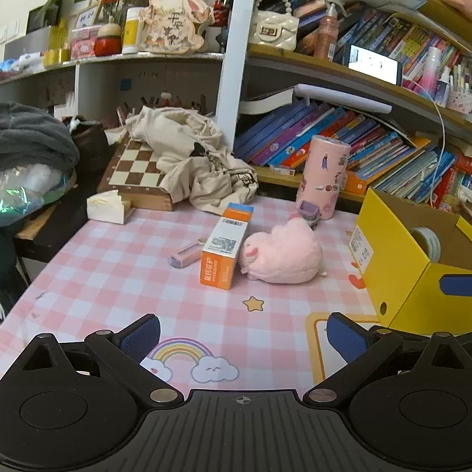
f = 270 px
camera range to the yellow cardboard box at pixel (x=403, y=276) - 29 cm
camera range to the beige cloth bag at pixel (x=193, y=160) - 46 cm
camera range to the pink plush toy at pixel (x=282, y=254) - 33 cm
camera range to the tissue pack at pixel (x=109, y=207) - 41 cm
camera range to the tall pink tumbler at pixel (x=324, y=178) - 50 cm
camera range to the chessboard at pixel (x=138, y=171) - 46 cm
